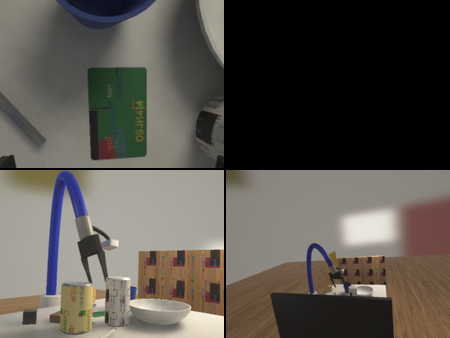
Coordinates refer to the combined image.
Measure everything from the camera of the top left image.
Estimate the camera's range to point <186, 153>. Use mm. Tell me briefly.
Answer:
Close to 221 mm.
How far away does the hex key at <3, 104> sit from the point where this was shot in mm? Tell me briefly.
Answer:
Approximately 192 mm.
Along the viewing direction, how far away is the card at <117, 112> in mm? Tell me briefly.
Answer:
Approximately 211 mm.
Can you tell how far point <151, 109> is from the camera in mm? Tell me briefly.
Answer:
I'd say 215 mm.
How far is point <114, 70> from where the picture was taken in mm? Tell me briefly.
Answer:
Looks like 209 mm.
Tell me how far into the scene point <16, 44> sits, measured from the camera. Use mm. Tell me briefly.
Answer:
Close to 200 mm.
